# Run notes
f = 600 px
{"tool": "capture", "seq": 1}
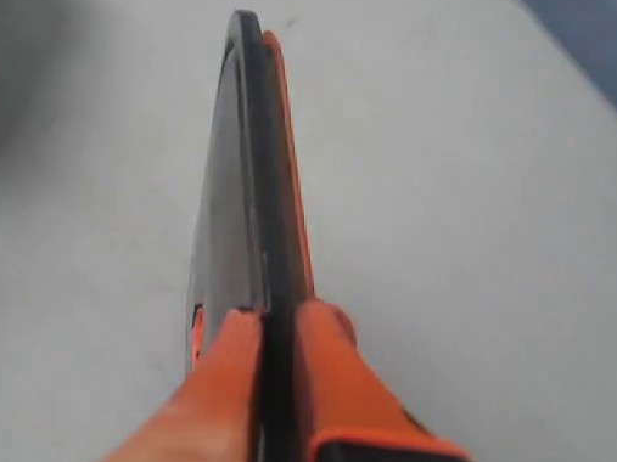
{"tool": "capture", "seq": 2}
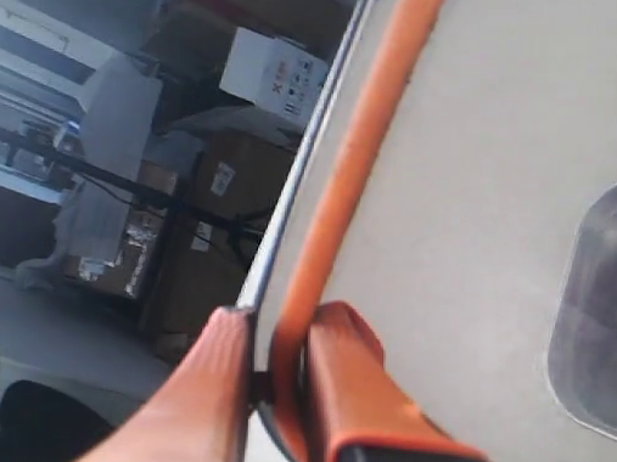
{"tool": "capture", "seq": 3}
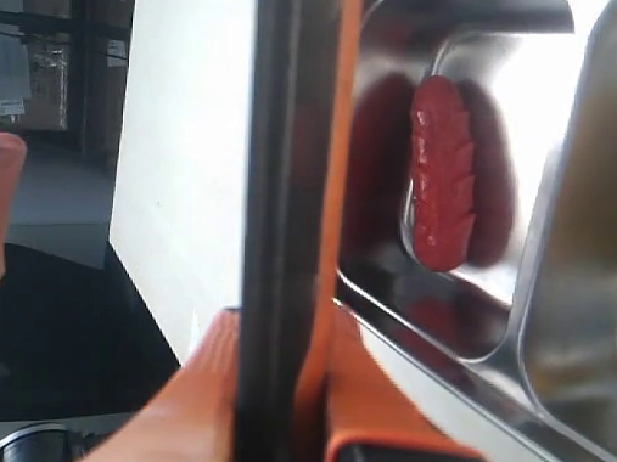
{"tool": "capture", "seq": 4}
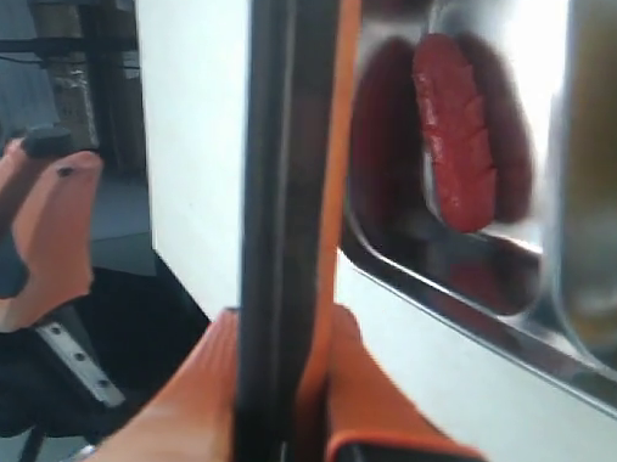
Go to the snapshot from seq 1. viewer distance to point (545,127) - 20 in.
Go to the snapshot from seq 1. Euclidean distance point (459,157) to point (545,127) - 4 in.
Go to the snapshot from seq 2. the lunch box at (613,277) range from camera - 15 in.
